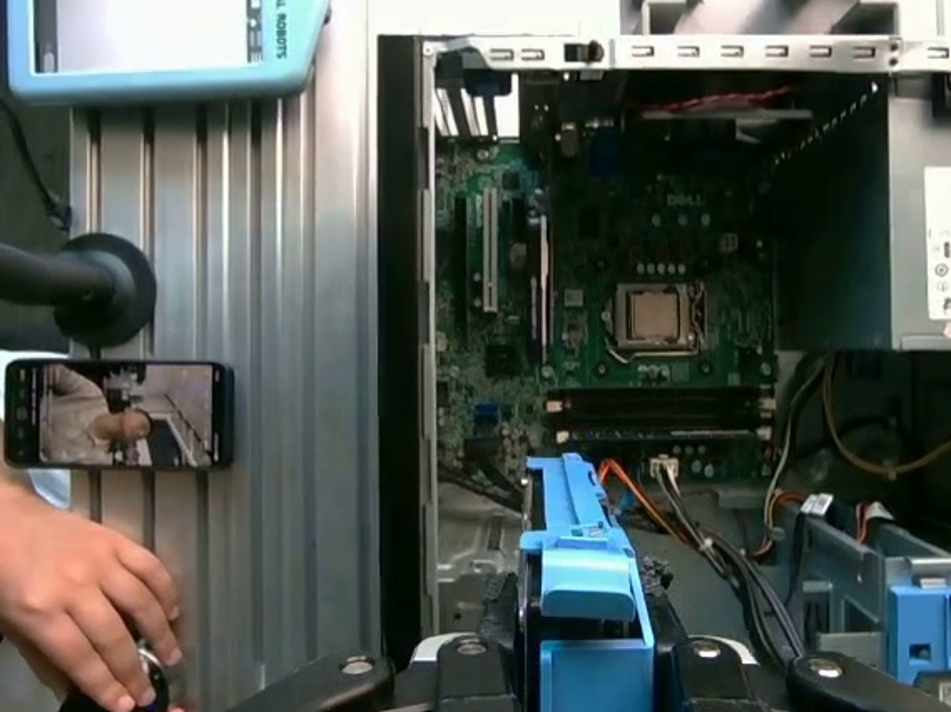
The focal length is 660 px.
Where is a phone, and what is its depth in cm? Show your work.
Position in the image: (84, 415)
Edge pixels: (118, 361), (118, 468)
Span in the image = 468 - 361 = 107 px
Actual span ≈ 7.7 cm
Depth = focal length · actual span / span in the image = 660 · 7.7 / 107 = 47.5 cm
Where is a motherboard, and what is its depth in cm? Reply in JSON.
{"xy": [604, 289], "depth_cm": 47.5}
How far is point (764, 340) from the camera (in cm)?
47.7
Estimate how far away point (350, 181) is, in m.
0.486
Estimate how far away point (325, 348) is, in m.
0.485
